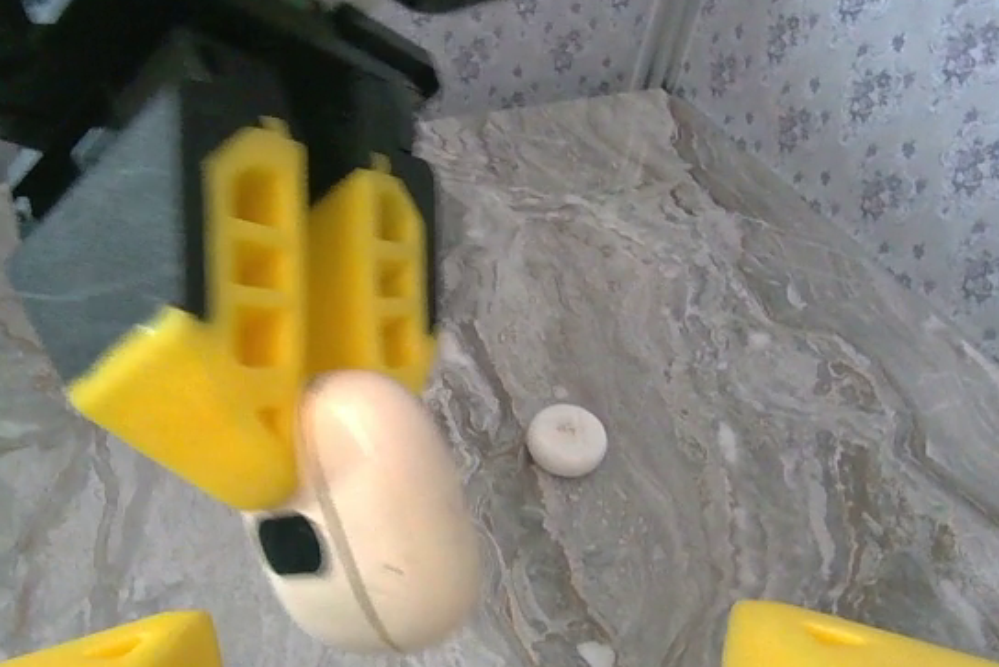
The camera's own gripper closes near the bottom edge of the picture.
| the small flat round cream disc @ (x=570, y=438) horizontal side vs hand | right |
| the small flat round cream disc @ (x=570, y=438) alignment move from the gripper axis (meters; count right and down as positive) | (0.064, 0.153) |
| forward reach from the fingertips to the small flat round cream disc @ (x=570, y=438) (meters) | 0.310 |
